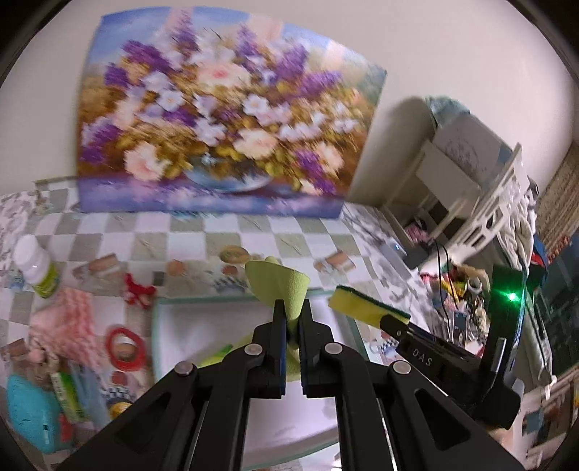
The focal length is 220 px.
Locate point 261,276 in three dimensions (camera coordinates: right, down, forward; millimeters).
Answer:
(-18, 17, 141)

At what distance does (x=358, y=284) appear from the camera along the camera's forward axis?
16.99 inches

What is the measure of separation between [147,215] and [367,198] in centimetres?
61.6

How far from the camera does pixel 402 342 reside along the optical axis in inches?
5.88

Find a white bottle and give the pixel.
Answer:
(34,264)

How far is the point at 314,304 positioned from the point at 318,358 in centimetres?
29.6

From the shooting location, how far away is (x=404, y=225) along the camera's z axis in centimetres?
78.0

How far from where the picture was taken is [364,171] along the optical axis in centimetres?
58.6

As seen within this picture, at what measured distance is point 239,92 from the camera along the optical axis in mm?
299

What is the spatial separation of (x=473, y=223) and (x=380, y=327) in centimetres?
45.4

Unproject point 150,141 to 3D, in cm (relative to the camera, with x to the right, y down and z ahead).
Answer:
(-23.3, -18.2, 29.0)

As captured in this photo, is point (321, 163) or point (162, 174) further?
point (321, 163)

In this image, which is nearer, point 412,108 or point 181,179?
point 181,179

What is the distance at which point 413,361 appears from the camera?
0.132 metres

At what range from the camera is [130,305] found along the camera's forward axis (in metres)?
0.252

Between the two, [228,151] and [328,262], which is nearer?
[228,151]

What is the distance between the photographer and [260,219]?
0.451 metres

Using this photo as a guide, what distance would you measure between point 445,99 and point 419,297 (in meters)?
0.515
